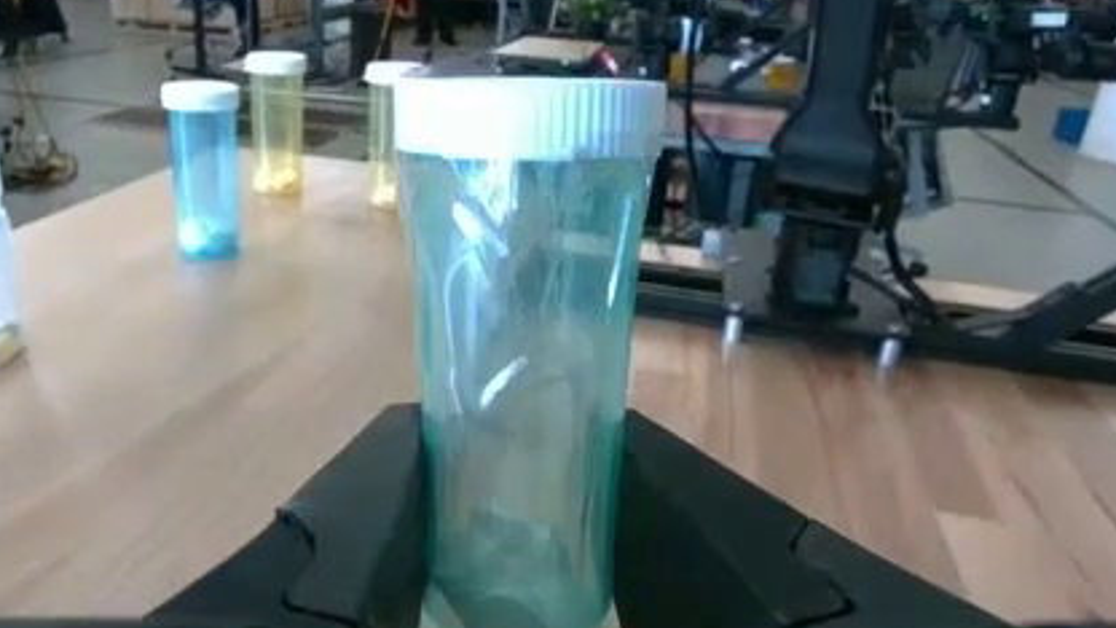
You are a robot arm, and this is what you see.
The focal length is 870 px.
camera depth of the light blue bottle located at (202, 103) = 30.5 cm.
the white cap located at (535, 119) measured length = 2.6 cm.
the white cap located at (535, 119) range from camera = 7.9 cm.
